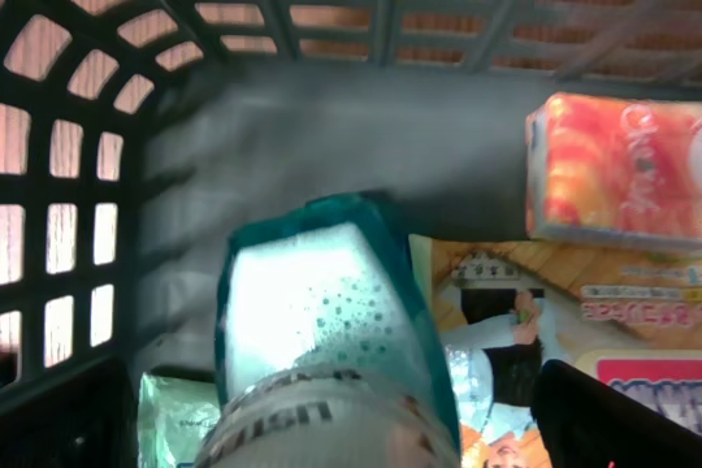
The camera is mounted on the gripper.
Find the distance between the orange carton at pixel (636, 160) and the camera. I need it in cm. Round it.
Approximately 15 centimeters

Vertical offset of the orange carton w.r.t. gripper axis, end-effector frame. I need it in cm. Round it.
Up: 3 centimeters

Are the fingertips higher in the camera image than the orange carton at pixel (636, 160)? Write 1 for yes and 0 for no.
0

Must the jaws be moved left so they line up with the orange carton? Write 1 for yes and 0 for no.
0

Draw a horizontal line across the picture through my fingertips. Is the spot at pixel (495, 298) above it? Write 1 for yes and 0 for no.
1

